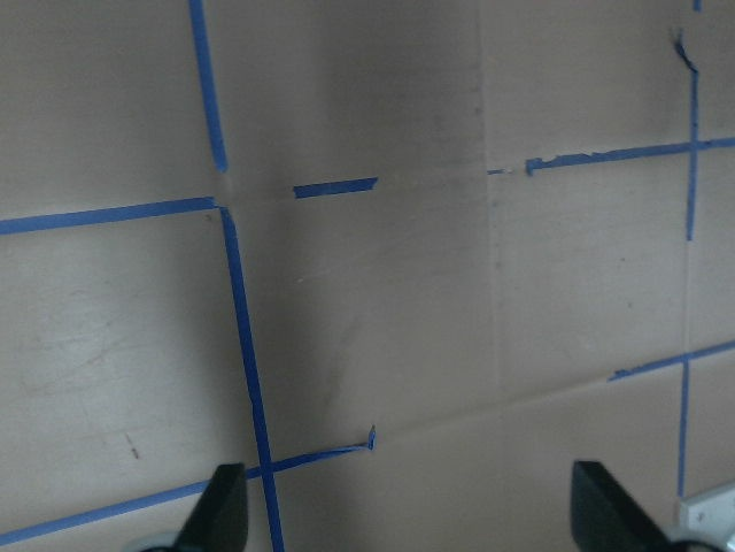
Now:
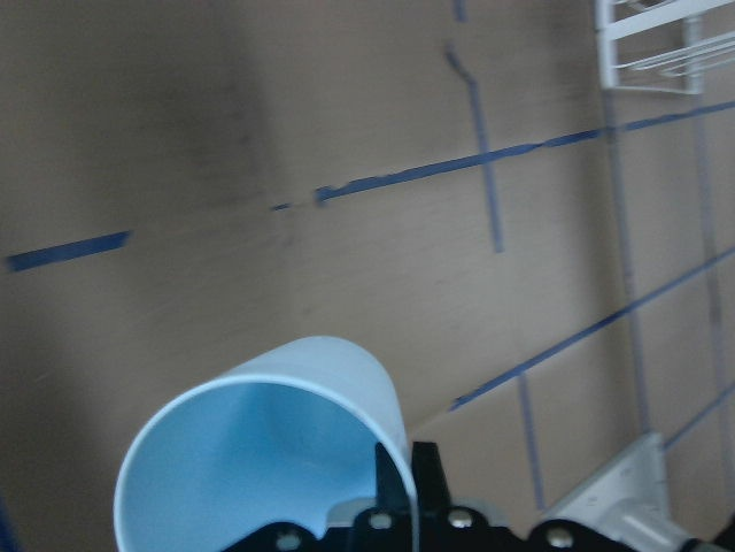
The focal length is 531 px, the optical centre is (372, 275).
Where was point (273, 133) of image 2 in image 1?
[501, 107]
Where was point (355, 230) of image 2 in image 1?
[555, 201]
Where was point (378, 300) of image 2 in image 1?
[563, 267]
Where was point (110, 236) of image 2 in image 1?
[364, 180]
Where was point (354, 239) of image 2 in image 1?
[552, 209]
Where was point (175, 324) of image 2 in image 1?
[397, 258]
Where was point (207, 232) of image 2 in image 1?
[433, 186]
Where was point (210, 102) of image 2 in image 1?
[455, 76]
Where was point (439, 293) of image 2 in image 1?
[621, 271]
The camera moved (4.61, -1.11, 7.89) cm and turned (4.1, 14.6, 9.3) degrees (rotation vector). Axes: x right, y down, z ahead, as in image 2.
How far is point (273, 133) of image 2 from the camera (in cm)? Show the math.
Match in image 1: (501, 107)
Lens distortion: small
Without the rotation = (501, 107) rotated by (-4.1, -14.6, -9.3) degrees = (338, 144)
Parallax in x = 338 - 273 = 65 px
Pixels from centre = 338 - 372 = -34 px
Depth = (focal length * move right - pixels from centre * move ahead) / parallax = (531 * 4.61 - (-34) * 7.89) / 65 = (2447.91 - (-268.26)) / 65 = 2716.17 / 65 = 41.8 cm
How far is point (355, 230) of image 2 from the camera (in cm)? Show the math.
Match in image 1: (555, 201)
Lens distortion: small
Without the rotation = (555, 201) rotated by (-4.1, -14.6, -9.3) degrees = (402, 226)
Parallax in x = 402 - 355 = 47 px
Pixels from centre = 402 - 372 = 30 px
Depth = (focal length * move right - pixels from centre * move ahead) / parallax = (531 * 4.61 - 30 * 7.89) / 47 = (2447.91 - 236.7) / 47 = 2211.21 / 47 = 47.0 cm
